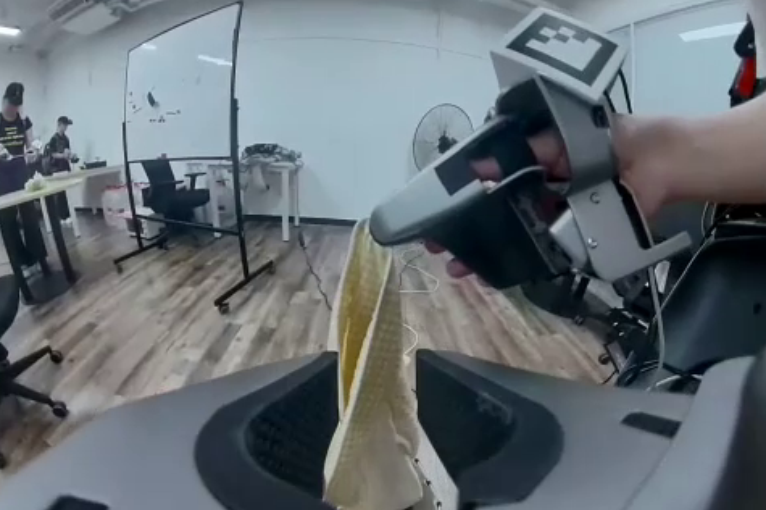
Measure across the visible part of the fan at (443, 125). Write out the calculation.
Real size: about 65.6 cm
Edge pixels: (413, 149), (464, 111)
Size in the image = sqrt((464 - 413)^2 + (149 - 111)^2) = 64 px
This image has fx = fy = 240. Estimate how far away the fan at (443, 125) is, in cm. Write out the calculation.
Distance from the camera = focal length * real size / size in the image = 240 * 65.6 / 64 = 246.0 cm
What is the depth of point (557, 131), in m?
0.10
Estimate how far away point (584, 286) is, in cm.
154.6
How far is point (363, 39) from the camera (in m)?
2.20
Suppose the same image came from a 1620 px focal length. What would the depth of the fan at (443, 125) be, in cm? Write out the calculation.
Distance from the camera = focal length * real size / size in the image = 1620 * 65.6 / 64 = 1660.5 cm
